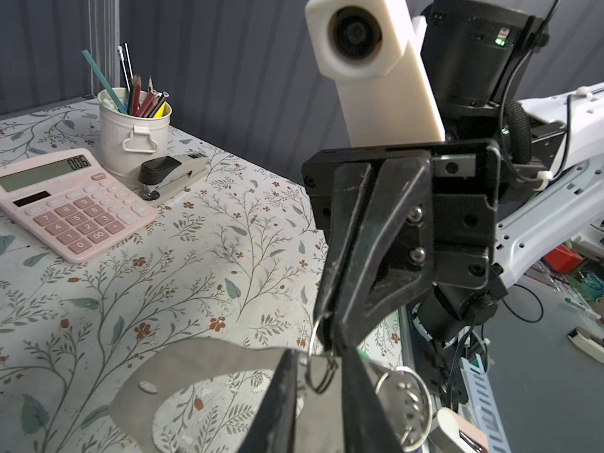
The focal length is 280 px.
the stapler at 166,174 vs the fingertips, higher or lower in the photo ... Higher
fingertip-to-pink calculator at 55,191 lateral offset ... 33.0 centimetres to the left
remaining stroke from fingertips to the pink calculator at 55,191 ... 26.7 centimetres
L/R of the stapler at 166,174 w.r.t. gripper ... Left
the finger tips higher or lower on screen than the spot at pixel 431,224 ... Lower
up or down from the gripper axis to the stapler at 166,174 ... Down
